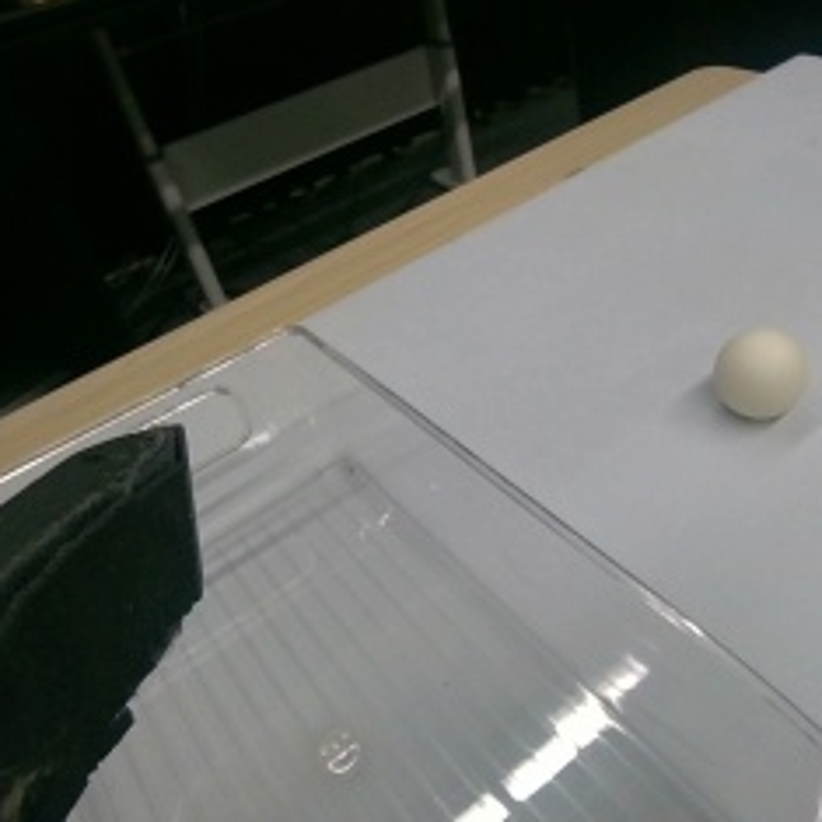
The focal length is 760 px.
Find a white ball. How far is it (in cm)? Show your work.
Pixel: (760, 376)
Edge pixels: (715, 374), (806, 374)
Span in pixels = 806 - 715 = 91 px
True span: about 3.8 cm
Depth = focal length * true span / span in pixels = 760 * 3.8 / 91 = 31.7 cm
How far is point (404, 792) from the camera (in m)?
0.245
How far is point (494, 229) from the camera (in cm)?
51.6
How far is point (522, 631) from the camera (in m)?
0.284
